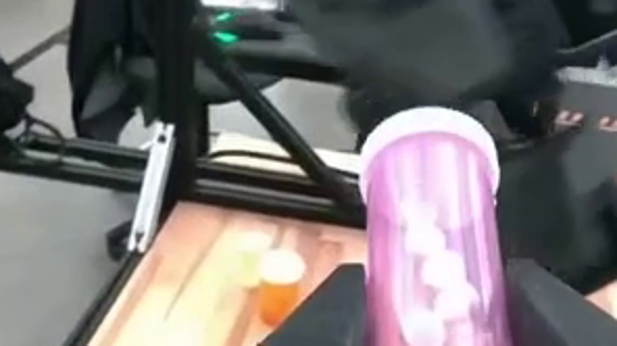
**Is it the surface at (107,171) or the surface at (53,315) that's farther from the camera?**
the surface at (53,315)

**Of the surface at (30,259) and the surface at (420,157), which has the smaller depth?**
the surface at (420,157)

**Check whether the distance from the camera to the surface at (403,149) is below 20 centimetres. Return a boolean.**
true

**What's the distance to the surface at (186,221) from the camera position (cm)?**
83.7 centimetres

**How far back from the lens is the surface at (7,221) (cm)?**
214.4 centimetres

